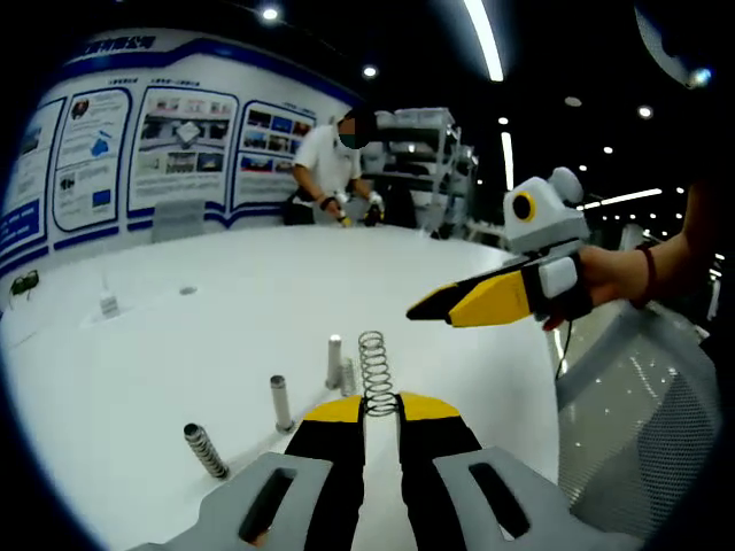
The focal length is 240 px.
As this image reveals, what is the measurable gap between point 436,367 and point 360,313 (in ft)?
0.54

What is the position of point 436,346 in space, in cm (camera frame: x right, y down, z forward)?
(9.0, 9.3, 33.1)

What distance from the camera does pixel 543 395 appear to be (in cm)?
22.7

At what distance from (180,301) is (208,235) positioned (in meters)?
0.66

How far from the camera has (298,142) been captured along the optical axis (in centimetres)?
227.7

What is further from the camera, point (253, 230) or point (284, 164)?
point (284, 164)

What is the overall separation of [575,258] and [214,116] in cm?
242.8

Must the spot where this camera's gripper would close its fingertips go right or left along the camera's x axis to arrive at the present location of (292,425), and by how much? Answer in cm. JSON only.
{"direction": "left", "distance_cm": 7.3}

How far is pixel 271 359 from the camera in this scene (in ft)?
0.83

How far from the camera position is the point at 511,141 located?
3.74 m

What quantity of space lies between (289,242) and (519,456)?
888 mm

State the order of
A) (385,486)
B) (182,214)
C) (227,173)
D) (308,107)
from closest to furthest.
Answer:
(385,486) → (182,214) → (227,173) → (308,107)

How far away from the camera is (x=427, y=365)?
0.29m

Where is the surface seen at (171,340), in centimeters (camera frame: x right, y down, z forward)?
(-26.9, 7.9, 23.3)

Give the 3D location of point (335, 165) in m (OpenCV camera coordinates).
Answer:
(-0.247, -0.747, 1.438)

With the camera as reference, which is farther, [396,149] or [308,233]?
[396,149]

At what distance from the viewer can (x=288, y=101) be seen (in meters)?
1.94

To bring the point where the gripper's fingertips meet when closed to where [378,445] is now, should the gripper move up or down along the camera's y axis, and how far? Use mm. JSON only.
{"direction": "down", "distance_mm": 79}

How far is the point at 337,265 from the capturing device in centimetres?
64.7

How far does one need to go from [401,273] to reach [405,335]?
1.041 ft

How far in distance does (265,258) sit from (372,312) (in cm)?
38.6

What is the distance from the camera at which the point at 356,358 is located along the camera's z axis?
0.935 feet

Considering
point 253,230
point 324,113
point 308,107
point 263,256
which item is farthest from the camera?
point 324,113

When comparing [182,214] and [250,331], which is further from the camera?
[182,214]

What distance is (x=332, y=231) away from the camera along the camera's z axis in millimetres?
1226

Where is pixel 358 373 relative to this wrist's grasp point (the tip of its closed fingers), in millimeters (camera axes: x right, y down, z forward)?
(-21, 46, 145)

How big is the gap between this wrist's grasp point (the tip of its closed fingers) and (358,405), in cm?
2.6
